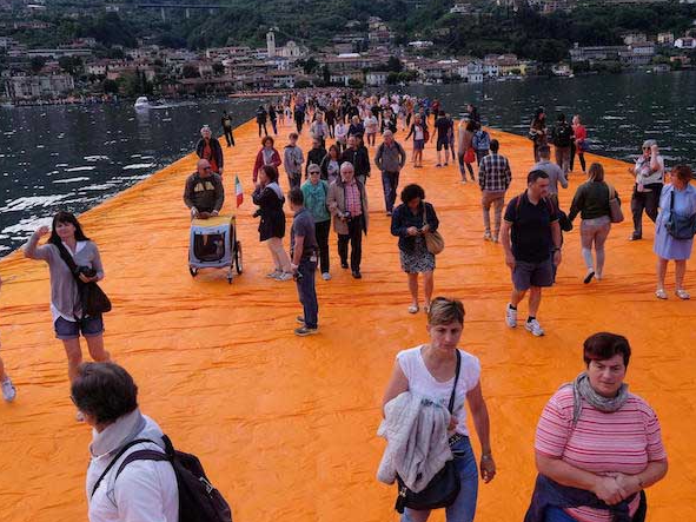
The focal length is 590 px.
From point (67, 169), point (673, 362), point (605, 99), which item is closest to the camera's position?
point (673, 362)

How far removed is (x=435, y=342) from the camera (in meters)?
2.59

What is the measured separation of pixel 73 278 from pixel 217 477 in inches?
76.0

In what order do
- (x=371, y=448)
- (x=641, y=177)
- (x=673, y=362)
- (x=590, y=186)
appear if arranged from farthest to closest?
(x=641, y=177), (x=590, y=186), (x=673, y=362), (x=371, y=448)

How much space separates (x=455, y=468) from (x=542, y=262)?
131 inches

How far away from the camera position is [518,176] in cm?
1390

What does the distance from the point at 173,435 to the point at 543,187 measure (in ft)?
12.2

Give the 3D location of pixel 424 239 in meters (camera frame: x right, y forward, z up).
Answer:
(0.77, 5.90, 0.22)

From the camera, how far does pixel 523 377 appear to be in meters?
5.13

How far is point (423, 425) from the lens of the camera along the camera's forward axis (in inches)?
97.1

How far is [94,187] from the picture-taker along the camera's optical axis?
22867mm

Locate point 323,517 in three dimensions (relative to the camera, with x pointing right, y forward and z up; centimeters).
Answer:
(-15, 368, -156)

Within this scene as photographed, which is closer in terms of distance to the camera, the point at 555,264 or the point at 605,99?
the point at 555,264

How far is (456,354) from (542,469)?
59 centimetres

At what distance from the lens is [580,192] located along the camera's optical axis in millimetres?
6970

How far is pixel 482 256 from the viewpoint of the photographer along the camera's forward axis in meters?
8.43

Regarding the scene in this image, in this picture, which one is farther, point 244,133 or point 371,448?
point 244,133

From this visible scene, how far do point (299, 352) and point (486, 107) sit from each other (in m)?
55.1

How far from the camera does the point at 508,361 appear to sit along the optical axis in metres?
5.44

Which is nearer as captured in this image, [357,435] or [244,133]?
[357,435]

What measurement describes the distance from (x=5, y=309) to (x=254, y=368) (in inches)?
155

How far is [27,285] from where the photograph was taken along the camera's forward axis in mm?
8417

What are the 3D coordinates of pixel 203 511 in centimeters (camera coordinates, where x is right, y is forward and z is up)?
(-48, 202, -83)
